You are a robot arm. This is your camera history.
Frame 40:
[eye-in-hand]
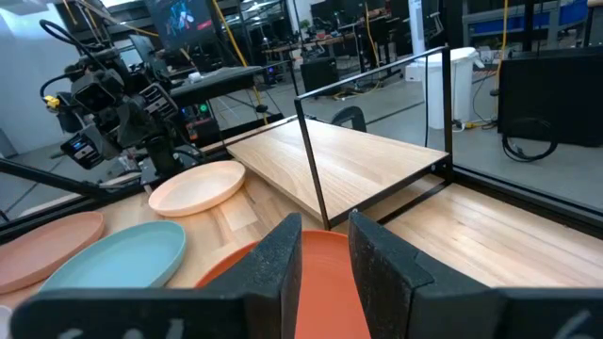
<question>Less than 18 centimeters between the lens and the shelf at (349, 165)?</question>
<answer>No</answer>
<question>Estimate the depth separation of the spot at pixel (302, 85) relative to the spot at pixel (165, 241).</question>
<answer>About 389 centimeters</answer>
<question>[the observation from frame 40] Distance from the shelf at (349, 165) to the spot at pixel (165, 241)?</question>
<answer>About 30 centimeters</answer>
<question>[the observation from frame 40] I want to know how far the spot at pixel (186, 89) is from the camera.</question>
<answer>About 114 centimeters</answer>
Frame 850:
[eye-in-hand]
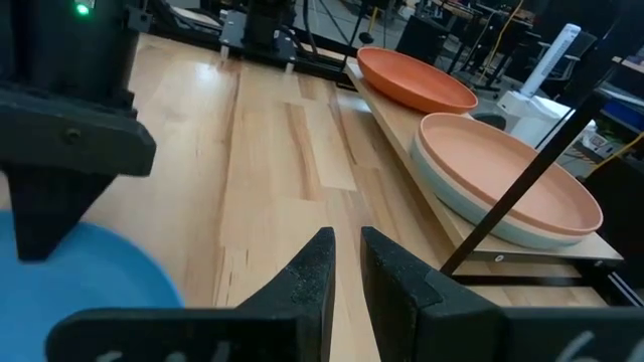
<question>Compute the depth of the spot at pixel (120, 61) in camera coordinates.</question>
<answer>About 17 centimeters</answer>
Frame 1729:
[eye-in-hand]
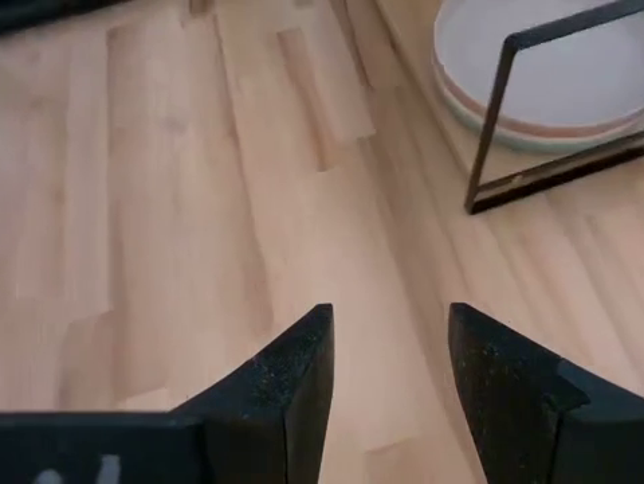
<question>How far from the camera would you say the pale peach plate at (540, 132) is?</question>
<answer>About 30 centimeters</answer>
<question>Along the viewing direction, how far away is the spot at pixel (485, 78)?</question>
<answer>About 35 centimeters</answer>
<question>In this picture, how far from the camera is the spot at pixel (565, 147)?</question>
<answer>About 31 centimeters</answer>
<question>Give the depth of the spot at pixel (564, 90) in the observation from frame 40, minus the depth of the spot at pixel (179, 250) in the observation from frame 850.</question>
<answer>156 centimeters</answer>
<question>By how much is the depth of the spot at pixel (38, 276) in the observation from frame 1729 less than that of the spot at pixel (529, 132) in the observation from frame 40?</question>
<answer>159 centimeters</answer>
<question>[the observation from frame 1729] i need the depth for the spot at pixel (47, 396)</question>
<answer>About 37 centimeters</answer>
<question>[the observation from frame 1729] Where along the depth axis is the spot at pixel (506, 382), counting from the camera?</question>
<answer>About 7 centimeters</answer>
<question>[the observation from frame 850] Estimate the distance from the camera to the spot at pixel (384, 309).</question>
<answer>About 8 centimeters</answer>
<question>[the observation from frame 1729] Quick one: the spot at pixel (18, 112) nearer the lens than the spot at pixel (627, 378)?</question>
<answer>No</answer>
